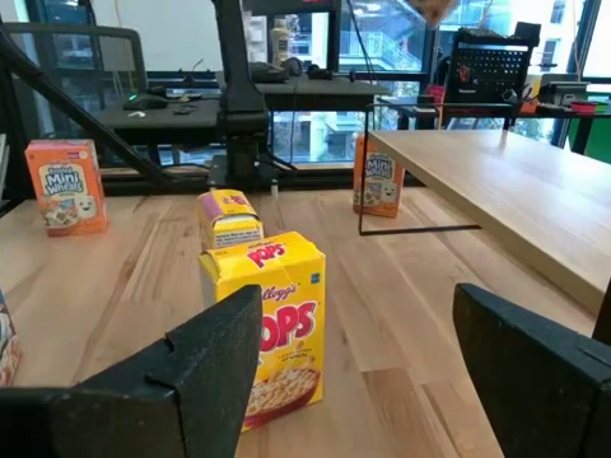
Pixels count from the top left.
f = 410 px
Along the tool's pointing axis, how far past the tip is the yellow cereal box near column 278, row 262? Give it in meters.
0.134
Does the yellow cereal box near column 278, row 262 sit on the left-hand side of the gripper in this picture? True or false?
True
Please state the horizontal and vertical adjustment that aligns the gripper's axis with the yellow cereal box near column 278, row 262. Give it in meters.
left 0.039, then down 0.052
